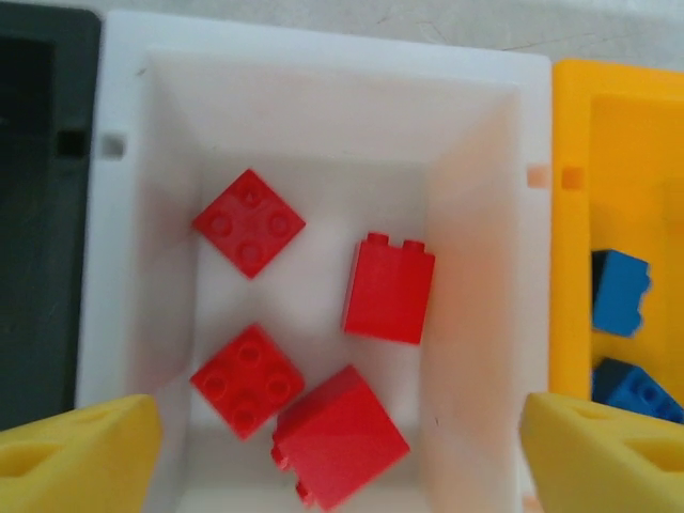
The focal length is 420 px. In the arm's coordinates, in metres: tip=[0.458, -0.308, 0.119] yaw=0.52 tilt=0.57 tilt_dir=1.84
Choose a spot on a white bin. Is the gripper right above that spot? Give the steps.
White bin: at (485, 213)
Where the gripper would land: (305, 359)
Offset right in the image ≈ 0.052 m
Offset up in the image ≈ 0.052 m
Image right, in the arm's axes = (cos(yaw), sin(yaw)) = (cos(0.52), sin(0.52)) = (0.868, 0.497)
Image up, in the arm's axes = (-sin(yaw), cos(yaw)) = (-0.497, 0.868)
Move = offset right × image right + offset up × image up = 0.052 × (0.868, 0.497) + 0.052 × (-0.497, 0.868) = (0.019, 0.071) m
Target = tip + move = (0.458, -0.308) + (0.019, 0.071) = (0.477, -0.237) m
Length of the move = √(0.019² + 0.071²) = 0.073 m
Lined up (within 0.02 m)? 0.073 ≥ 0.02, so no
